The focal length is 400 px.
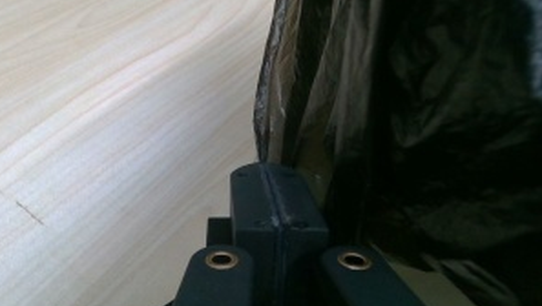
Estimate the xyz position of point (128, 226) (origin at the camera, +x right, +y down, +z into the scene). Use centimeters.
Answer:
(-7.7, 4.0, 20.6)

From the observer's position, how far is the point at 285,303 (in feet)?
0.272

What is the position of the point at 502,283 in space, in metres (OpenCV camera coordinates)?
(0.044, 0.025, 0.079)

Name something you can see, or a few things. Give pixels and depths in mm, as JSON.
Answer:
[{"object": "bag", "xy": [462, 106], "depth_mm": 77}]

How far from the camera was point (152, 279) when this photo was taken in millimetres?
194

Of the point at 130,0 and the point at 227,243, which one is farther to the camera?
the point at 130,0

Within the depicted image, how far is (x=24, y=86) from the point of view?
0.773 feet

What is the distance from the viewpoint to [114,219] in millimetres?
206

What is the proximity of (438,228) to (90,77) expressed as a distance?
9.50 inches

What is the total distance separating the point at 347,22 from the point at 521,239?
0.179 ft

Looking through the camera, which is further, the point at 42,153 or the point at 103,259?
the point at 42,153

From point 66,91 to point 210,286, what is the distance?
8.88 inches

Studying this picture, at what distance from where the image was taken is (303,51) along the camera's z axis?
118 mm

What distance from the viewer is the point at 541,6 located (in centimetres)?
6.6

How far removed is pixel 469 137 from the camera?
0.252ft

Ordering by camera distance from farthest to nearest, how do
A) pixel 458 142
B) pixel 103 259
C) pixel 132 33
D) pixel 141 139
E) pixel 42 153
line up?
pixel 132 33, pixel 141 139, pixel 42 153, pixel 103 259, pixel 458 142

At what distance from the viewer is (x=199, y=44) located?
1.025 feet
